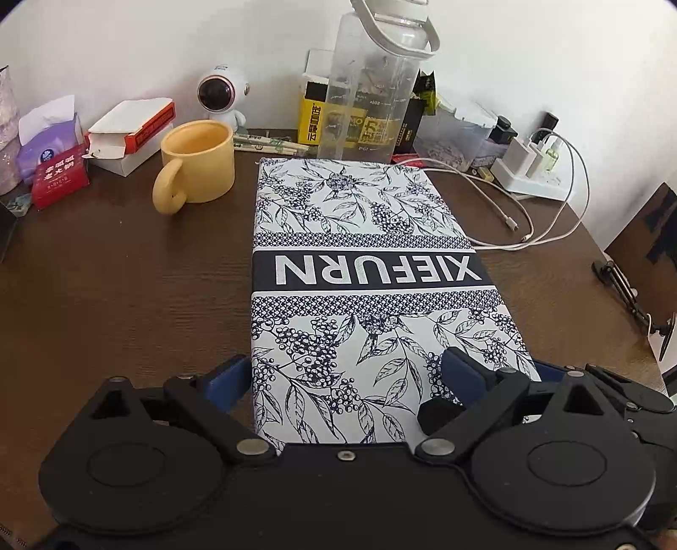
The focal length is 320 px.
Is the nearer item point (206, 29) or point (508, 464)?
point (508, 464)

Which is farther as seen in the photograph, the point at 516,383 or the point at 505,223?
the point at 505,223

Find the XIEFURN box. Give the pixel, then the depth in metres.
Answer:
(372, 275), 0.186 metres

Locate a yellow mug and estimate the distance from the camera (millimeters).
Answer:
(196,167), 307 millimeters

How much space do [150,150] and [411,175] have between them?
0.394 m

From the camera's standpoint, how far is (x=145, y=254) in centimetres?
29.2

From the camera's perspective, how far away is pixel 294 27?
0.352m

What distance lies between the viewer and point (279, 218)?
207 mm

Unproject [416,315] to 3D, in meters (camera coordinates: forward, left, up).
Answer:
(0.172, -0.035, -0.018)

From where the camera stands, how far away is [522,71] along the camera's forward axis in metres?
0.428

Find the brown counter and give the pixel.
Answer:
[105,288]

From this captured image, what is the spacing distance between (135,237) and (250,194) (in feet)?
0.510

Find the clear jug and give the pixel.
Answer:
(372, 85)

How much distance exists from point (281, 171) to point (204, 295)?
13.9 cm

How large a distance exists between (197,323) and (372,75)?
0.316m

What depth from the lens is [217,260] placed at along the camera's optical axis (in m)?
0.307

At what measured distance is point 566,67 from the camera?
0.407m

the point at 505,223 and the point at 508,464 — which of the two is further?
the point at 505,223

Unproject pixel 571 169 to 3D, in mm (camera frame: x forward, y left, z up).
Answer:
(596, -530, 277)

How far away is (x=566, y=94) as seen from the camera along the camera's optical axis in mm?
459

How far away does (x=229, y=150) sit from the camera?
335mm
